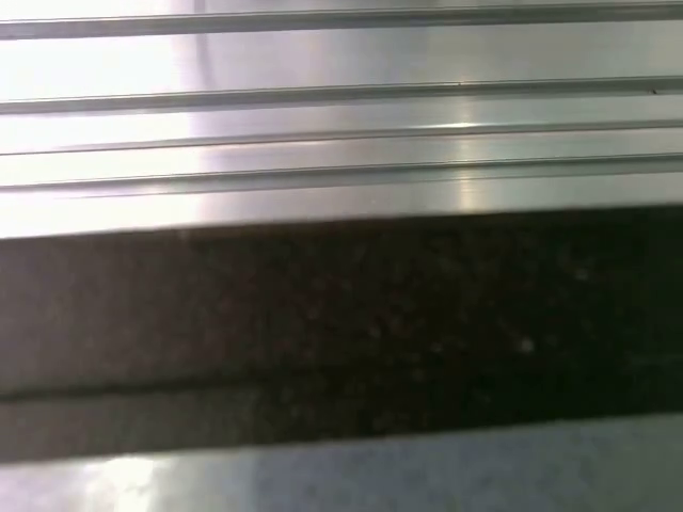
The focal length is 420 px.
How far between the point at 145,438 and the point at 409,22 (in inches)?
8.57

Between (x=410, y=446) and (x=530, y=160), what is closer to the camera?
(x=410, y=446)

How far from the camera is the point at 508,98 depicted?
20.3 centimetres

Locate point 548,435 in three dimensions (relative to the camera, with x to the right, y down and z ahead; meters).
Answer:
(0.083, 0.071, 0.169)

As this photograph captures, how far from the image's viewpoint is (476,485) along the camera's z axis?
165 mm

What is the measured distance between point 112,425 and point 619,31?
291mm

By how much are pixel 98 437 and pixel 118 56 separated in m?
0.170

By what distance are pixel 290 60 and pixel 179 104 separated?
0.056 m

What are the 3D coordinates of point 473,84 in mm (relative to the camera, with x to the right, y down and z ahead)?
(64, -85, 203)

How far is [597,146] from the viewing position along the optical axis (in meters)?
0.203

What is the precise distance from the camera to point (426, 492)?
16.2 cm

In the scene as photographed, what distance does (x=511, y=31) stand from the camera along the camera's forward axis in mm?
206

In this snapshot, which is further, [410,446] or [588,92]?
[588,92]

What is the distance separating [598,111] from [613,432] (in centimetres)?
14.8

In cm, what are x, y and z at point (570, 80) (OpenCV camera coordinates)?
(11.2, -8.9, 20.5)

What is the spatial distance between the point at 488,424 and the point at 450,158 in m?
0.119

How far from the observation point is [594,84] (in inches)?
8.10

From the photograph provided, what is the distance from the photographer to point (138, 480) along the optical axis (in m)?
0.158

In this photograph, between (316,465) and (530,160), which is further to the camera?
(530,160)

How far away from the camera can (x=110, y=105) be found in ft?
0.643

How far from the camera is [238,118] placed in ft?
0.650
